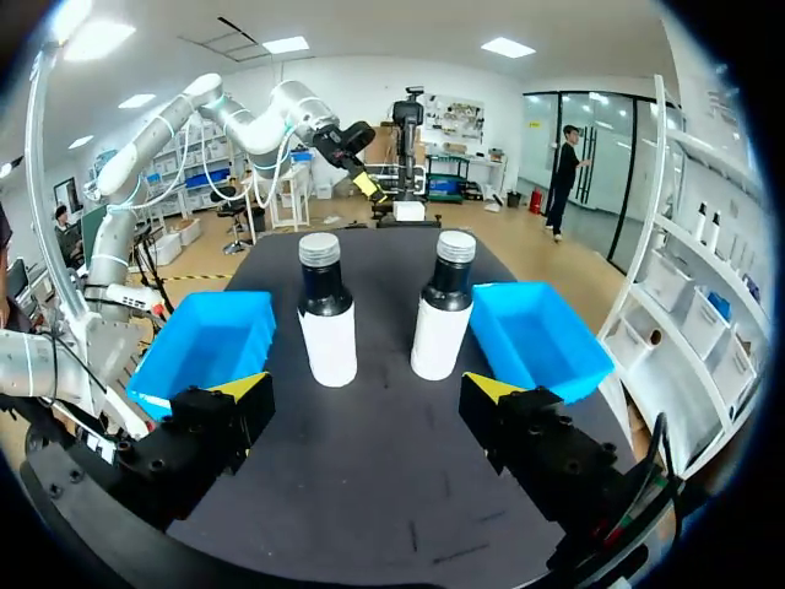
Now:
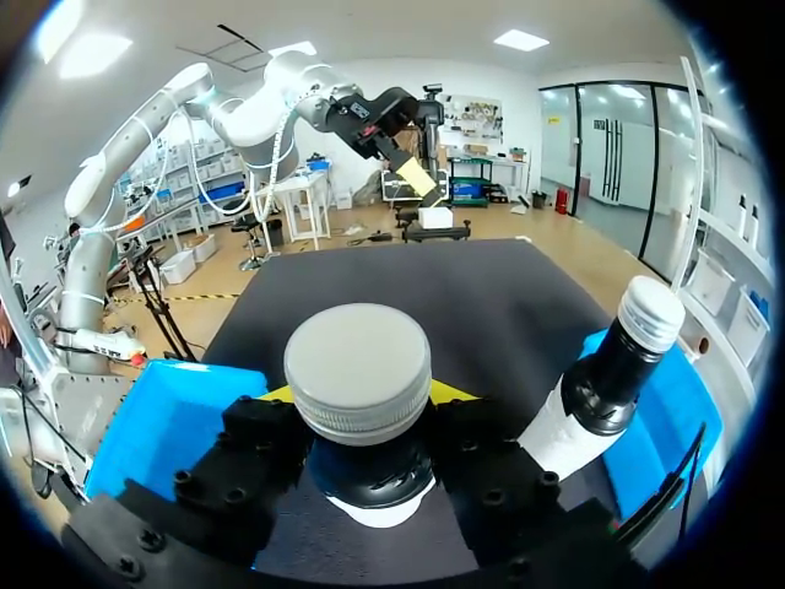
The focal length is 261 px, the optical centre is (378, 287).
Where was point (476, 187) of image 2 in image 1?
[452, 183]
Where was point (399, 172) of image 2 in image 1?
[355, 181]
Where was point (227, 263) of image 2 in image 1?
[210, 247]
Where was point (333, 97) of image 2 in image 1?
[318, 128]
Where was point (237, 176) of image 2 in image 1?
[223, 162]
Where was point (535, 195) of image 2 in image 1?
[510, 195]
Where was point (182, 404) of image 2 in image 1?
[204, 327]
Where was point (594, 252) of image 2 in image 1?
[561, 250]
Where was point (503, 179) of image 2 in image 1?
[479, 178]
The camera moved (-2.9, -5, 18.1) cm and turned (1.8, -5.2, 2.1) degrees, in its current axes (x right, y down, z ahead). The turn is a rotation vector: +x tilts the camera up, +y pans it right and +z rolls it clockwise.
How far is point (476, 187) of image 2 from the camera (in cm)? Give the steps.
Match in image 1: (452, 183)
Lens distortion: too large to triangulate
Estimated depth ≈ 363.0 cm
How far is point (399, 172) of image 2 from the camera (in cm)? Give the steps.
Match in image 1: (355, 181)
Lens distortion: too large to triangulate
Estimated depth ≈ 25.3 cm
